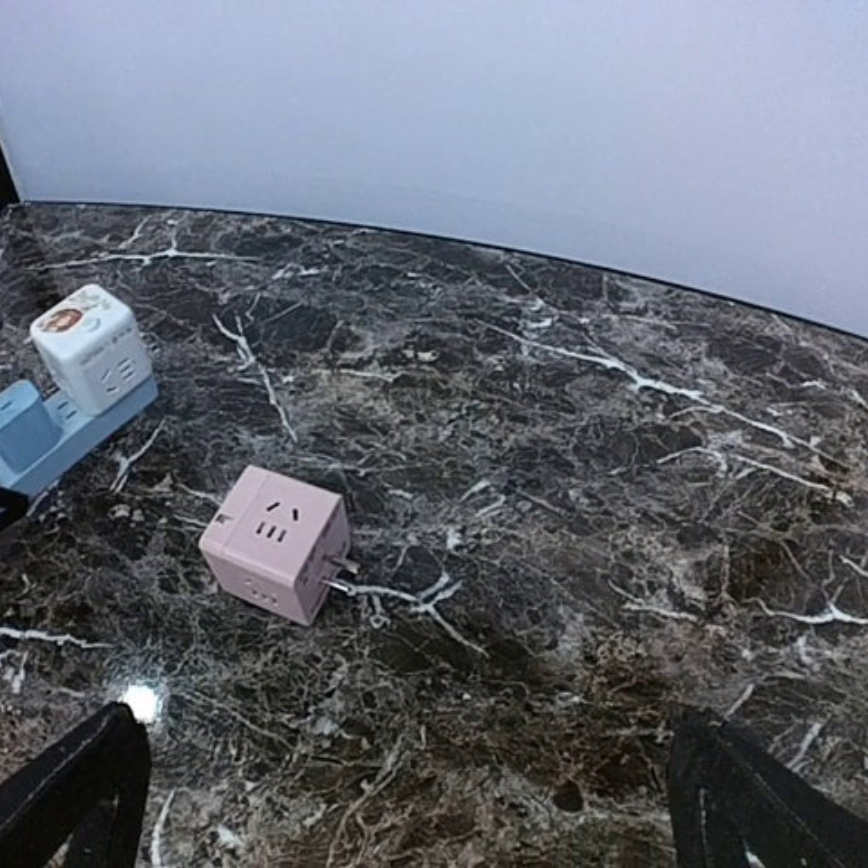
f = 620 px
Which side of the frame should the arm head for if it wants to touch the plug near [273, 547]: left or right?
left

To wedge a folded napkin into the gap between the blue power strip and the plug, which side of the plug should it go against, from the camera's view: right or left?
left

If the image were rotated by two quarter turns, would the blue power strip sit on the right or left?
right

